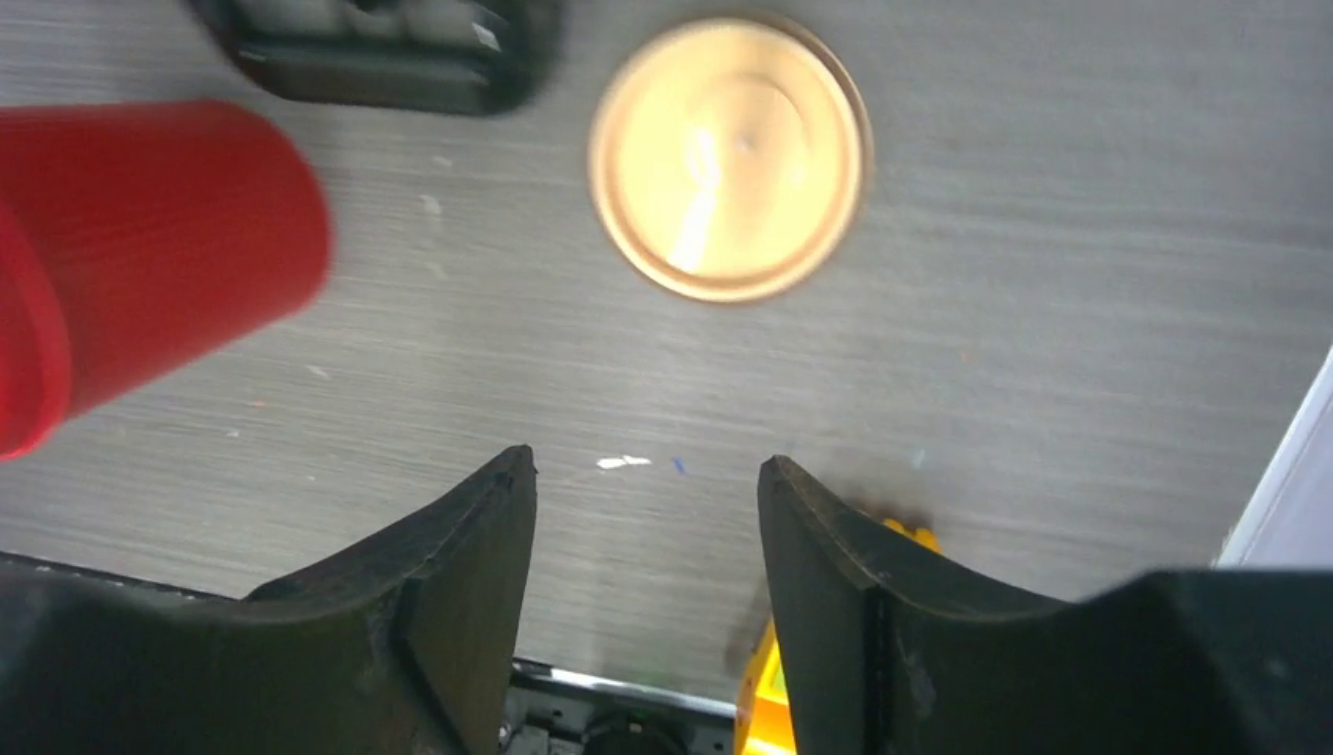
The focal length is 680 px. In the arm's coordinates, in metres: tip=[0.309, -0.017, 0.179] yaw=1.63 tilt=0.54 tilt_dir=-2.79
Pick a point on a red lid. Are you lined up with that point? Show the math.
Red lid: pixel (35, 338)
Spot straight below the gripper: (708, 303)
Gap right in the image ~ -0.182 m
Gap up in the image ~ 0.014 m (measured in the arm's xy plane; from this camera angle, the point appears below the landing spot)
Image right, in the arm's axes = (cos(yaw), sin(yaw)) = (cos(1.63), sin(1.63)) = (-0.059, 0.998)
Image up, in the arm's axes = (-sin(yaw), cos(yaw)) = (-0.998, -0.059)
Move = gap right * image right + gap up * image up = -0.182 * (-0.059, 0.998) + 0.014 * (-0.998, -0.059) = (-0.003, -0.182) m
Target = tip + move = (0.309, -0.017) + (-0.003, -0.182) = (0.306, -0.199) m
Distance to move = sqrt((-0.003)**2 + (-0.182)**2) = 0.182 m
Lined up (within 0.02 m)? 0.182 >= 0.02, so no
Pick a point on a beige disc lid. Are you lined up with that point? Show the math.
Beige disc lid: pixel (728, 156)
Spot straight below the gripper: (708, 303)
Gap right in the image ~ 0.007 m
Gap up in the image ~ 0.060 m
Image right, in the arm's axes = (cos(yaw), sin(yaw)) = (cos(1.63), sin(1.63)) = (-0.059, 0.998)
Image up, in the arm's axes = (-sin(yaw), cos(yaw)) = (-0.998, -0.059)
Move = gap right * image right + gap up * image up = 0.007 * (-0.059, 0.998) + 0.060 * (-0.998, -0.059) = (-0.060, 0.003) m
Target = tip + move = (0.309, -0.017) + (-0.060, 0.003) = (0.249, -0.014) m
Distance to move = sqrt((-0.060)**2 + 0.003**2) = 0.060 m
Lined up (within 0.02 m)? 0.060 >= 0.02, so no
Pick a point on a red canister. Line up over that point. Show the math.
Red canister: pixel (164, 213)
Spot straight below the gripper: (708, 303)
Gap right in the image ~ -0.183 m
Gap up in the image ~ 0.043 m
Image right, in the arm's axes = (cos(yaw), sin(yaw)) = (cos(1.63), sin(1.63)) = (-0.059, 0.998)
Image up, in the arm's axes = (-sin(yaw), cos(yaw)) = (-0.998, -0.059)
Move = gap right * image right + gap up * image up = -0.183 * (-0.059, 0.998) + 0.043 * (-0.998, -0.059) = (-0.032, -0.185) m
Target = tip + move = (0.309, -0.017) + (-0.032, -0.185) = (0.277, -0.202) m
Distance to move = sqrt((-0.032)**2 + (-0.185)**2) = 0.188 m
Lined up to begin with (within 0.02 m)? 0.188 >= 0.02, so no
